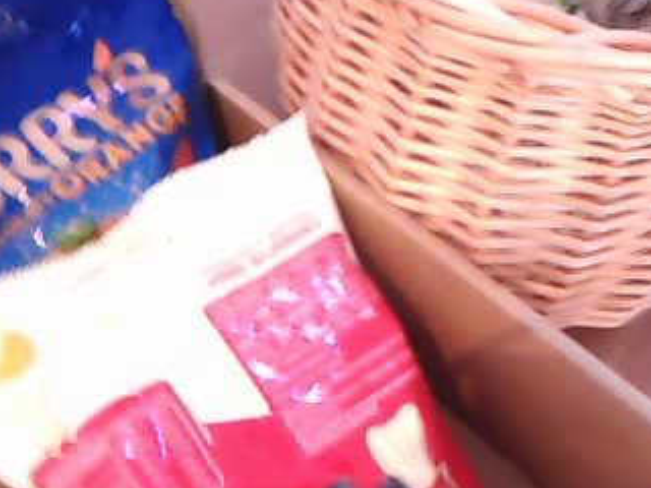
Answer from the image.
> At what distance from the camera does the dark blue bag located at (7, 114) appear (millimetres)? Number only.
245
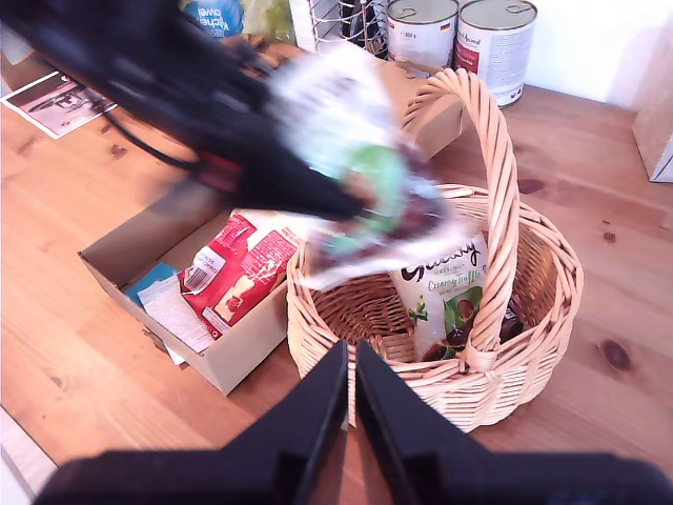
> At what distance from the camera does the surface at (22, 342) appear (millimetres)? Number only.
482
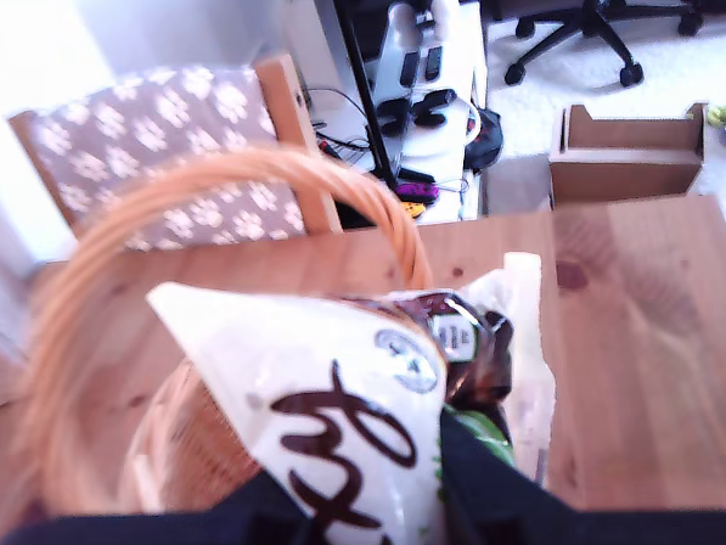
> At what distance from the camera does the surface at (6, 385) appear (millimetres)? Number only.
502
